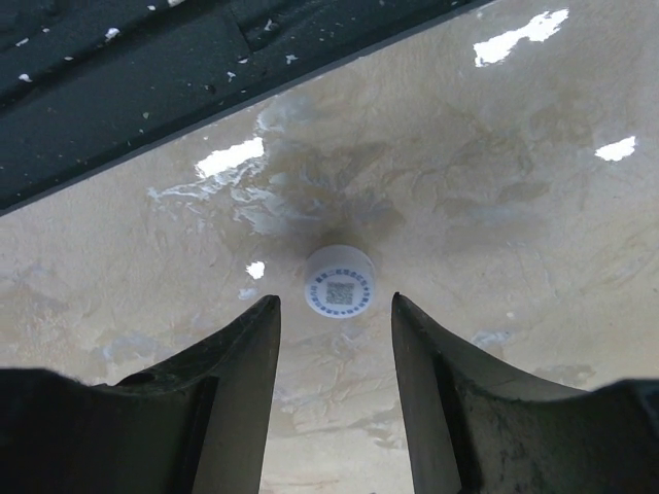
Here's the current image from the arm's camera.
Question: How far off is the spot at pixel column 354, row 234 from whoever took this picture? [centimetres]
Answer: 16.4 cm

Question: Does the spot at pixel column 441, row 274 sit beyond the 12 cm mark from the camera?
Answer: yes

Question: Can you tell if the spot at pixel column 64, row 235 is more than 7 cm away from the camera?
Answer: yes

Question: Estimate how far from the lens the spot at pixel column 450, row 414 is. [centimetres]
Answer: 6.9 cm

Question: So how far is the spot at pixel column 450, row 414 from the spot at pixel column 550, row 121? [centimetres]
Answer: 11.4 cm

